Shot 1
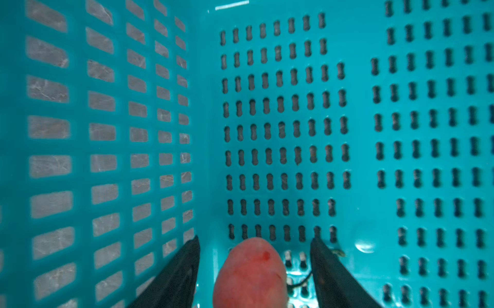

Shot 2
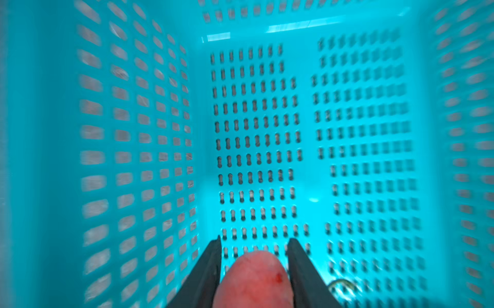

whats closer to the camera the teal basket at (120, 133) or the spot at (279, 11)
teal basket at (120, 133)
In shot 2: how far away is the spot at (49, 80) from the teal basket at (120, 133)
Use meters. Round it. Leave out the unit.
0.03
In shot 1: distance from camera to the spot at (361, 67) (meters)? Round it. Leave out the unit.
0.10
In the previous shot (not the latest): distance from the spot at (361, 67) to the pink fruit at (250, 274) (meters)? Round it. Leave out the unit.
0.12
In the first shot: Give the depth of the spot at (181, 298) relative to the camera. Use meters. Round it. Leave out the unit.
0.08
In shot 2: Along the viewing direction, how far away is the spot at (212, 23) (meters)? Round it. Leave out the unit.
0.15
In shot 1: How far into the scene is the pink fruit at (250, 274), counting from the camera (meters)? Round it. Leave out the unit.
0.08
